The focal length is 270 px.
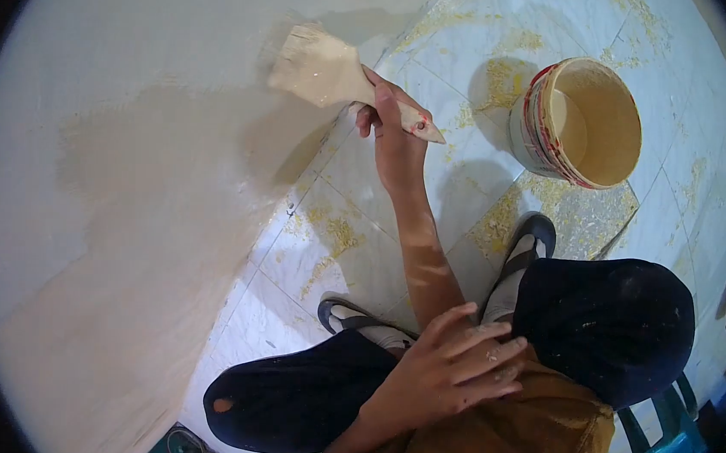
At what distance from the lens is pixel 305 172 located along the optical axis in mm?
534

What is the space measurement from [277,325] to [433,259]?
538 mm

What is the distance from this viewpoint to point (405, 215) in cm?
32.0

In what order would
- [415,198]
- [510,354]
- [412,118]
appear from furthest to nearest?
1. [415,198]
2. [412,118]
3. [510,354]

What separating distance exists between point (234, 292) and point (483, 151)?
0.726 meters

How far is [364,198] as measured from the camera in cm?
52.1

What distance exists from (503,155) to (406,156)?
0.270m

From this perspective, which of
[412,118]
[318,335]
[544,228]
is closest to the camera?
[412,118]

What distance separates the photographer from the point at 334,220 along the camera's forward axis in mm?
547

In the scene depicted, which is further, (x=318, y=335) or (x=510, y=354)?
(x=318, y=335)

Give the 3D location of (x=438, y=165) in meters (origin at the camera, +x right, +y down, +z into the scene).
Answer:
(0.139, -0.113, 0.465)

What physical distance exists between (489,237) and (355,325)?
1.089 feet

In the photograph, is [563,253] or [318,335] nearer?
[563,253]

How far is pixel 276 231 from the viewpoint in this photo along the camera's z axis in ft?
1.946

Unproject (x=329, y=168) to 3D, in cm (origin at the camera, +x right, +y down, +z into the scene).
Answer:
(-6.8, -11.6, 52.5)

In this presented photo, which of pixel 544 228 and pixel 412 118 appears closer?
pixel 412 118

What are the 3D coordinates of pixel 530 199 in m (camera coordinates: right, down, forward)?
(0.321, -0.051, 0.435)

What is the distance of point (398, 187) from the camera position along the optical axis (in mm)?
296

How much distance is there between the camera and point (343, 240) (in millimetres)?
551

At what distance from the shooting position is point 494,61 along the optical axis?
0.381 meters

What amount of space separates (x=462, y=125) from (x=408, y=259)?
0.878ft

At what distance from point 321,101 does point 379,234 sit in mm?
332

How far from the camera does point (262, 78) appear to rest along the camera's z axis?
0.229 metres
